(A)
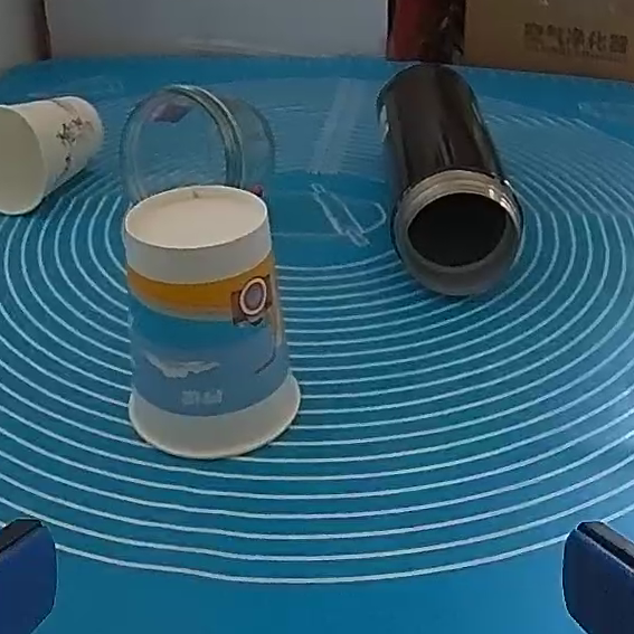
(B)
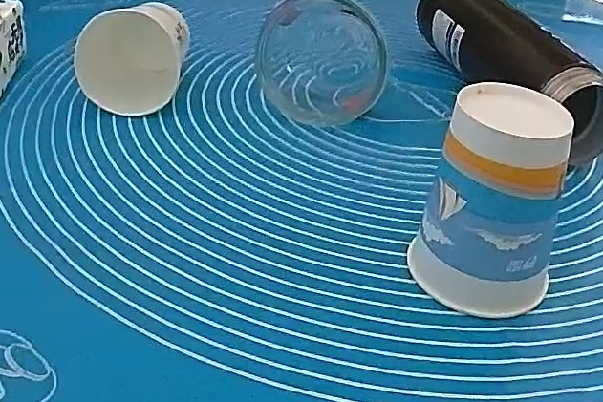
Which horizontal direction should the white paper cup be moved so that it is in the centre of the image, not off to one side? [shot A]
Right.
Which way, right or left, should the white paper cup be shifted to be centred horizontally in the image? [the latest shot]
Right.
